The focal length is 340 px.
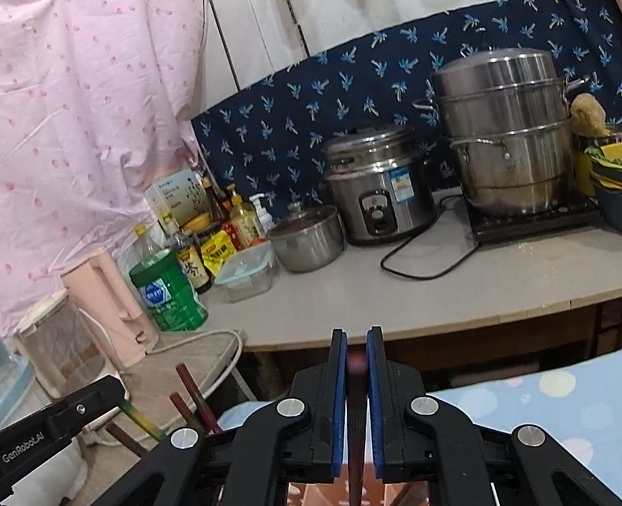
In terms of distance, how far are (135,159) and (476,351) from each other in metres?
1.05

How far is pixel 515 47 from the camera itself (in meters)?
0.70

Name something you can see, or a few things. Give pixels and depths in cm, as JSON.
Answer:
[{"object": "green canister", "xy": [169, 290], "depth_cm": 71.6}]

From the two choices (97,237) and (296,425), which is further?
(97,237)

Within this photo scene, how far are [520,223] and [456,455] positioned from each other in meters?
0.65

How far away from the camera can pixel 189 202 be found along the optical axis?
1113 mm

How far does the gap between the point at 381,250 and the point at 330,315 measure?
0.25 meters

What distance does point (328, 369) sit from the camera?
97 mm

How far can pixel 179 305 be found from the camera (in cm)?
73.1

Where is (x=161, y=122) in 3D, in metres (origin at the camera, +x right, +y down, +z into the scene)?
(-0.496, -0.417, 0.985)

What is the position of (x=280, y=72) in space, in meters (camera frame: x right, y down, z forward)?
(-0.108, -0.555, 0.961)

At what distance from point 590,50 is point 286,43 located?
37.69 inches

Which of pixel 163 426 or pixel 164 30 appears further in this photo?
pixel 164 30

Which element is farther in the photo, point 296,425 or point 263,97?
point 263,97

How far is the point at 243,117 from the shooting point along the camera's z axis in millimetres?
1078

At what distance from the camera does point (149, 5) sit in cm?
83.4

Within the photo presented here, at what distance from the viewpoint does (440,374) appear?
0.65 metres

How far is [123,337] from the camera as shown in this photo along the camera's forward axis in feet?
2.08
